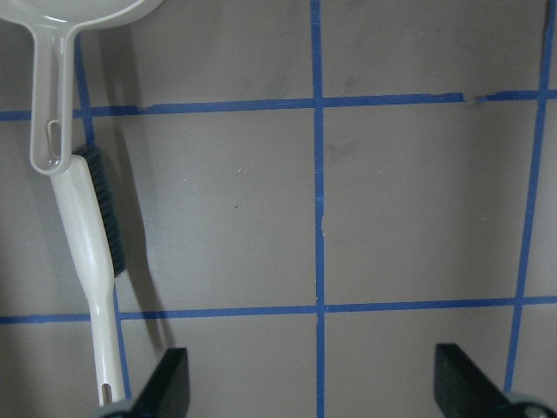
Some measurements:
What's the spatial distance between the surface at <292, 198> and the surface at <190, 129>? Give it in cm. No need to be exact. Format: JSON
Answer:
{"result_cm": 13}
How far off is the surface at <282, 121> from whoever took this picture? Give it in cm. No need to be exact. Format: JSON
Answer:
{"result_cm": 43}
The surface at <262, 329> further away than the surface at <184, 37>? Format: JSON
Answer:
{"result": true}
Camera-to-surface at <292, 198> range? Give it in cm. No need to be exact. Format: JSON
Answer:
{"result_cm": 45}
Along the viewing direction, how far away is the surface at <391, 236>? Give it in cm. No need to be exact. Format: JSON
Answer:
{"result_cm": 47}
How far does the surface at <190, 129> lie from the point of view of this shot? Give it in cm. No need to be exact. Format: JSON
Answer:
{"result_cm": 43}
For this image, determine the depth of the surface at <179, 46>. Give it in cm. No need to be exact. Format: JSON
Answer:
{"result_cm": 41}
